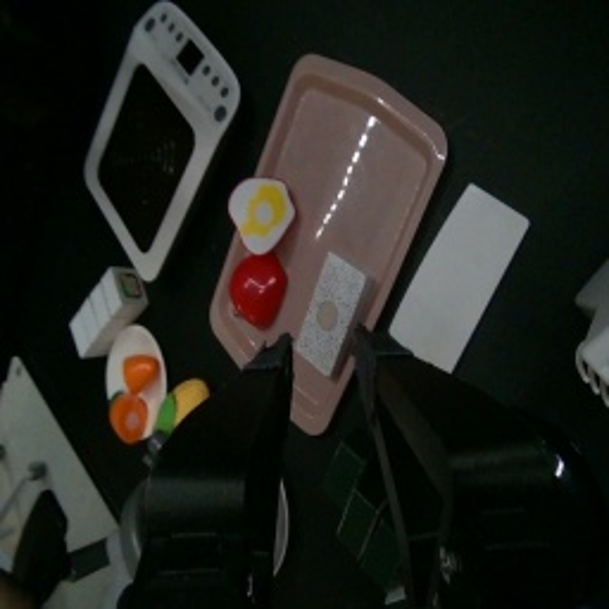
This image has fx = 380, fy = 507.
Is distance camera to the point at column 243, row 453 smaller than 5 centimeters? No
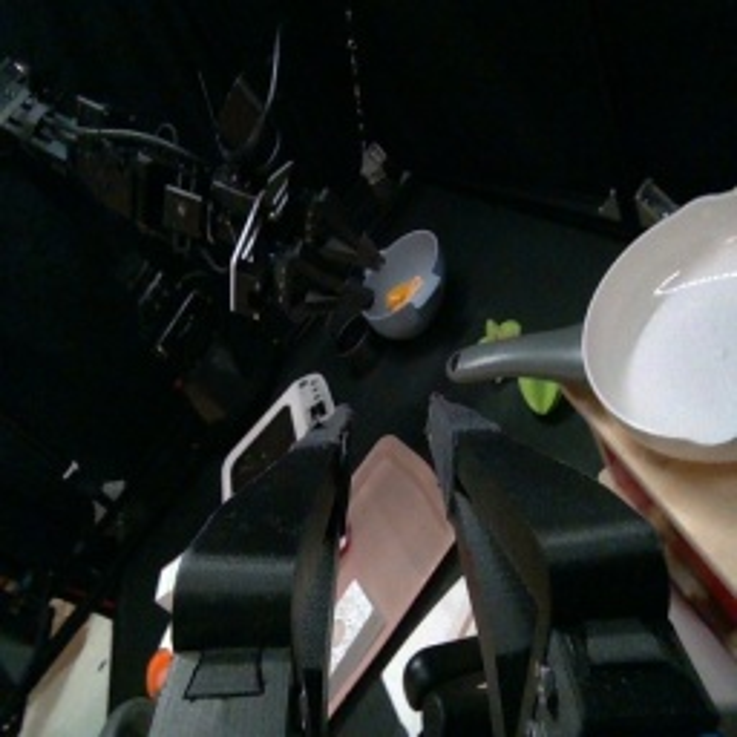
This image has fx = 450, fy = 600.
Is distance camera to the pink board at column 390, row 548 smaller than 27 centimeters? No
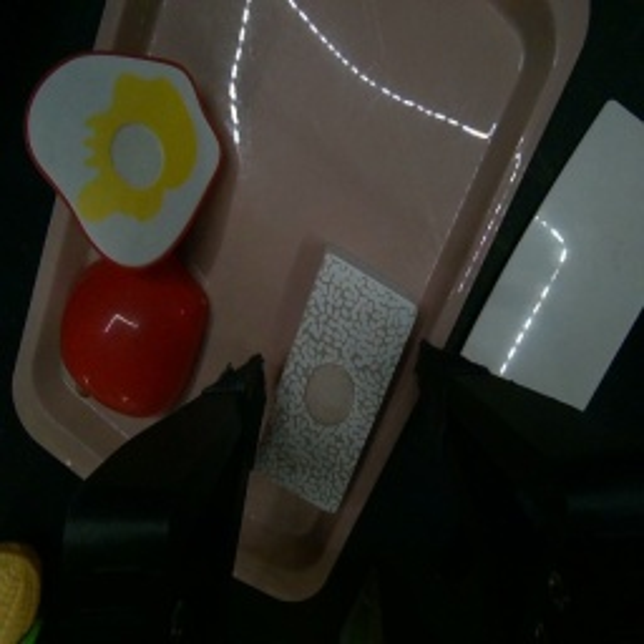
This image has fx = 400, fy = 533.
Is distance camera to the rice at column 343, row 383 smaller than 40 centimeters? Yes
